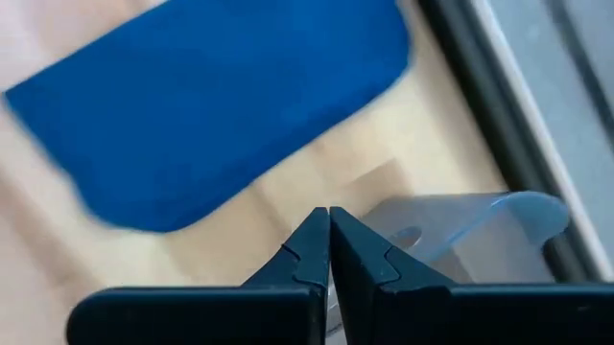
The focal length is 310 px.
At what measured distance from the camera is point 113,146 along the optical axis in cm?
15.1

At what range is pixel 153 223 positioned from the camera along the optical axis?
15.6cm

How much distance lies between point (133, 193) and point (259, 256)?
2.79 inches

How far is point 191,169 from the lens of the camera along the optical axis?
15.8 centimetres

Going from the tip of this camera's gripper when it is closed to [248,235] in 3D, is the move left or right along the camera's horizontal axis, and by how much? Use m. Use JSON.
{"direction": "left", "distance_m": 0.040}

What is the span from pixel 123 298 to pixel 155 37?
15.3 cm

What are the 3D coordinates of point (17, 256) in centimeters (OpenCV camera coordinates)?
(-13.7, 4.2, 14.8)

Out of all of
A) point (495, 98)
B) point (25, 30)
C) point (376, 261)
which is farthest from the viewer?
point (495, 98)

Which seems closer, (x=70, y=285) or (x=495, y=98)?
(x=70, y=285)

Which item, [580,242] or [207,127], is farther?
[580,242]

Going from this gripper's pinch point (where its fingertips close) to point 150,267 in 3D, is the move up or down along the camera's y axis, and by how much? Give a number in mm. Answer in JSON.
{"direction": "down", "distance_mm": 32}

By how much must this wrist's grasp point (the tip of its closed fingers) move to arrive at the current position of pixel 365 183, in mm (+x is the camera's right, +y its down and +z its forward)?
(23, -11, 67)

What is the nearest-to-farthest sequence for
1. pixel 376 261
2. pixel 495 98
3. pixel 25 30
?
pixel 376 261 → pixel 25 30 → pixel 495 98

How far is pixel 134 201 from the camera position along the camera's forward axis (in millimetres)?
154

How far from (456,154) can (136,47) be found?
18.2cm

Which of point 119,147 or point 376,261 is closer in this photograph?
point 376,261

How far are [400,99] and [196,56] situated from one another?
112 mm

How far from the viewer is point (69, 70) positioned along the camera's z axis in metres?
0.15

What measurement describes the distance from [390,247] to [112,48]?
157 millimetres

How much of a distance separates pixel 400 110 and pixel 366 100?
21 millimetres

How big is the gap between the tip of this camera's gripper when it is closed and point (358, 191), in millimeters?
69

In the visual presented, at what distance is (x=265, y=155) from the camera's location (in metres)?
0.17

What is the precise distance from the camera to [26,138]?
0.481ft

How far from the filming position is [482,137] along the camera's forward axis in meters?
0.19

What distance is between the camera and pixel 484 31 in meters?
0.17

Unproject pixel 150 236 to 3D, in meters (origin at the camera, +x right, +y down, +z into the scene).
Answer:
(-0.079, 0.034, 0.158)

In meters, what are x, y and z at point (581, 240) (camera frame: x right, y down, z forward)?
(0.171, 0.044, 0.191)
